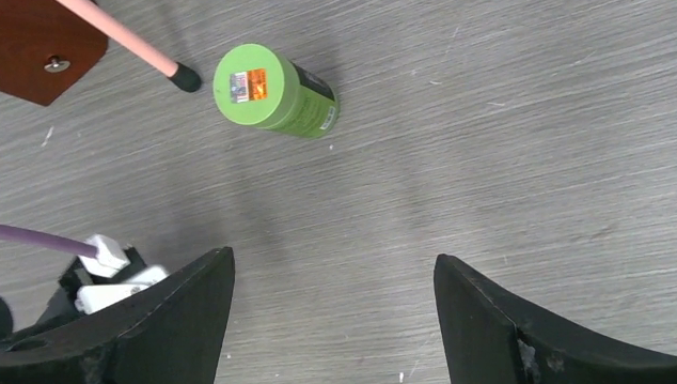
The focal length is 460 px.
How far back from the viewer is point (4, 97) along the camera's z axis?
495mm

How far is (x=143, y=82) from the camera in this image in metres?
0.437

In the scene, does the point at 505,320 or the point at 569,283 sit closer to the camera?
the point at 505,320

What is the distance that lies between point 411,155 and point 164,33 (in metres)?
0.255

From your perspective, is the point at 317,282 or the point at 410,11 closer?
the point at 410,11

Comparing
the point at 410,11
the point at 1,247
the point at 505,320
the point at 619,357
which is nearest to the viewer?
the point at 619,357

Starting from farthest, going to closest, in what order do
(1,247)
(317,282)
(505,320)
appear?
1. (1,247)
2. (317,282)
3. (505,320)

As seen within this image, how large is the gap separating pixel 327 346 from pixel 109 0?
1.255 ft

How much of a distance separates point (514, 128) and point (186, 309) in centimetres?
29.2

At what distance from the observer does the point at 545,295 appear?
33.3 cm

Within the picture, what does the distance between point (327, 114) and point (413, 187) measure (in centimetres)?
8.7

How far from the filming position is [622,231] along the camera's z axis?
31.7 cm

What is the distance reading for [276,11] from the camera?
0.394m

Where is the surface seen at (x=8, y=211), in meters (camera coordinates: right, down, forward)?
(-0.360, 0.021, 0.499)

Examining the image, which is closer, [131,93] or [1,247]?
[131,93]

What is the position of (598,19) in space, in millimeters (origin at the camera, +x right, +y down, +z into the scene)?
(179, -118, 320)

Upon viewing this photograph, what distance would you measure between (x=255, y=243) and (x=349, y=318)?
0.104 m

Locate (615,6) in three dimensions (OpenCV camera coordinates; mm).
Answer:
(189, -126, 316)

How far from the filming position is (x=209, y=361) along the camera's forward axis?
4.92 inches

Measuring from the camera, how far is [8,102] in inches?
19.42

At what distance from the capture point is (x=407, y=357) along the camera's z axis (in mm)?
366

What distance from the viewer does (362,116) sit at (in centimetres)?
37.2

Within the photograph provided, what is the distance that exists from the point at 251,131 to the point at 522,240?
0.238 m
